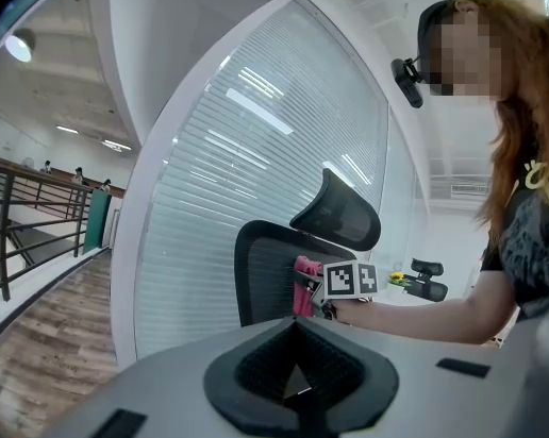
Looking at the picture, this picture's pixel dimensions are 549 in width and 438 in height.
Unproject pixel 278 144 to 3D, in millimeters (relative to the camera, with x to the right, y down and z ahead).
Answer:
(9, -249, 512)

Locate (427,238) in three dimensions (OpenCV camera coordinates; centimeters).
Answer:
(344.9, 37.6, 269.9)

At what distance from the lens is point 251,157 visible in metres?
0.458

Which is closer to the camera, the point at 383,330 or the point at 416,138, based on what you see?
the point at 383,330

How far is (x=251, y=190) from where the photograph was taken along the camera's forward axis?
1.516 feet

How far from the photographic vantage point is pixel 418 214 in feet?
6.479

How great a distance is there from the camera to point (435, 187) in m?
2.701

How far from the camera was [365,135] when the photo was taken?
0.859m

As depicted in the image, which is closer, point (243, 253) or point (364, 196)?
point (243, 253)

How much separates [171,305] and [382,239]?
123.7 cm

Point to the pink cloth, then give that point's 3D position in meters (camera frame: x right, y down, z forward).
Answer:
(301,302), at (0.063, 0.202, 0.352)

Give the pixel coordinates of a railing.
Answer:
(13, 226)

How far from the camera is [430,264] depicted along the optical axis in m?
1.085

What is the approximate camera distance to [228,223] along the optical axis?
16.54 inches

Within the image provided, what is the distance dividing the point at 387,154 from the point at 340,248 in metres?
0.972

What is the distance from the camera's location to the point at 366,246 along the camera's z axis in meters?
0.497

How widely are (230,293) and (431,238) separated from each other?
14.033ft

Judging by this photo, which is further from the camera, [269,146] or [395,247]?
[395,247]

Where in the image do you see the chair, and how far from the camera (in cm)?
[272, 270], 38.4 cm

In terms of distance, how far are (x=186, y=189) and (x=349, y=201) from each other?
1.455ft
